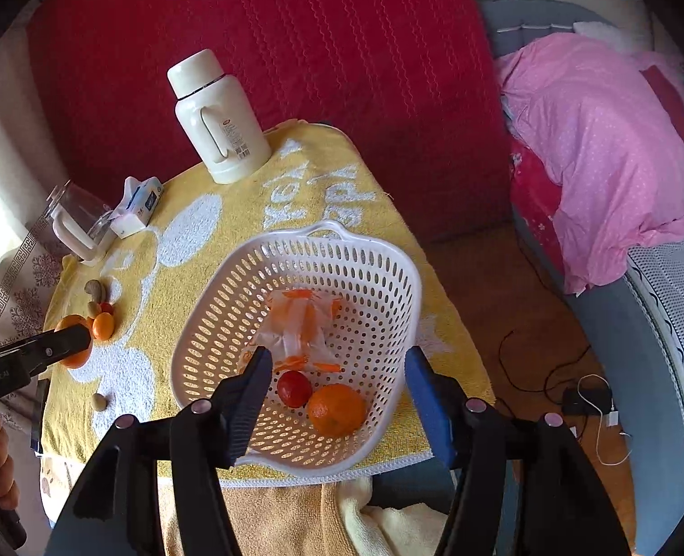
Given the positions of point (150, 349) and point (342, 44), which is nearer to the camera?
point (150, 349)

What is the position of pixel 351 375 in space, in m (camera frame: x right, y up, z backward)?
(0.008, -0.074, -0.204)

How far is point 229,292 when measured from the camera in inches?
9.00

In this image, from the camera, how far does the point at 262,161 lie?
0.456 m

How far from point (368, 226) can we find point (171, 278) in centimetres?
27.9

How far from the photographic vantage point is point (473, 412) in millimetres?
71

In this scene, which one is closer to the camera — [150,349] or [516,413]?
[150,349]

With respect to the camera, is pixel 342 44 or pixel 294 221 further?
pixel 342 44

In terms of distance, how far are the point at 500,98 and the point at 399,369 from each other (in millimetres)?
1137

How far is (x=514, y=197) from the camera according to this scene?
98.7 cm

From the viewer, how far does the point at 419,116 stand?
2.685ft

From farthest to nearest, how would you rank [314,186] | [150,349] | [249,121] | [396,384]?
[249,121] → [314,186] → [150,349] → [396,384]

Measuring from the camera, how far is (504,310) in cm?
90.6

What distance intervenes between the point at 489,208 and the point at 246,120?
1039mm

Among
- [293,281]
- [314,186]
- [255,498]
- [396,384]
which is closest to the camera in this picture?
[396,384]

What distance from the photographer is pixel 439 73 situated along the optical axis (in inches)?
28.49

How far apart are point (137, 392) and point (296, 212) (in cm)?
30.8

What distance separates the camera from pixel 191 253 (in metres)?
0.362

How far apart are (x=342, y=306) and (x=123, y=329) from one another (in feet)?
1.106

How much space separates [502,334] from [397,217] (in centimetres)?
79.2

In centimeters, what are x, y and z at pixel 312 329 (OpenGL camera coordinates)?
(-2.2, -3.8, -19.9)

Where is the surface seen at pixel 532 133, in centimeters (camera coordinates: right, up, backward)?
(73.8, 56.0, -77.9)

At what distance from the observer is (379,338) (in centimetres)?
22.1
